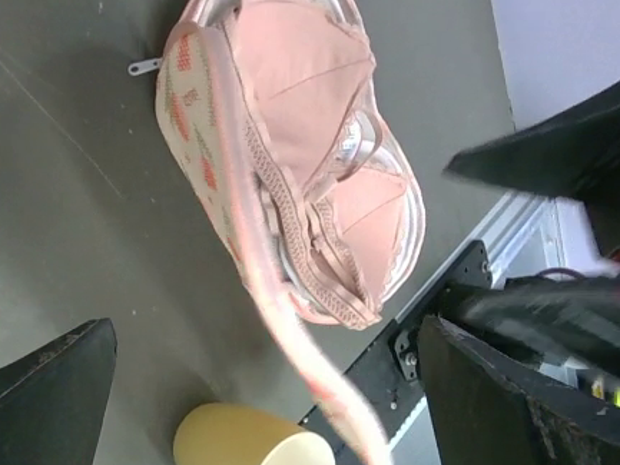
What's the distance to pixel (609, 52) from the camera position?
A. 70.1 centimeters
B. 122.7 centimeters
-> A. 70.1 centimeters
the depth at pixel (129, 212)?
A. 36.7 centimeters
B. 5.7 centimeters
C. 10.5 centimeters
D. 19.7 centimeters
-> A. 36.7 centimeters
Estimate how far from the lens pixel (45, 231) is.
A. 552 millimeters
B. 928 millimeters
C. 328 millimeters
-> C. 328 millimeters
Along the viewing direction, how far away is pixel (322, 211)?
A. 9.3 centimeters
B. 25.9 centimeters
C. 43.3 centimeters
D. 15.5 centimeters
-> C. 43.3 centimeters
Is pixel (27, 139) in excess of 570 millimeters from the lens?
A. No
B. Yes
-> A. No
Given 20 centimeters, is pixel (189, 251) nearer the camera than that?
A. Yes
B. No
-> B. No
